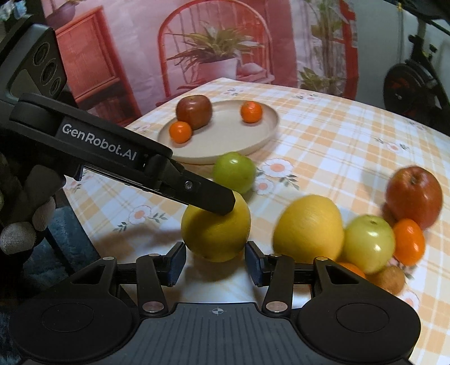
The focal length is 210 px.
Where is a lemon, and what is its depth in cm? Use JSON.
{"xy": [214, 237], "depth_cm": 14.4}
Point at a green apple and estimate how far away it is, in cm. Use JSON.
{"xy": [369, 241], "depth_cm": 11.8}
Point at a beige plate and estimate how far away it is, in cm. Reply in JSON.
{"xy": [225, 133], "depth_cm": 33.1}
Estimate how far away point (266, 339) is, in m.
0.045
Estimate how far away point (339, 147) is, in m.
0.261
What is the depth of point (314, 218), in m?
0.131
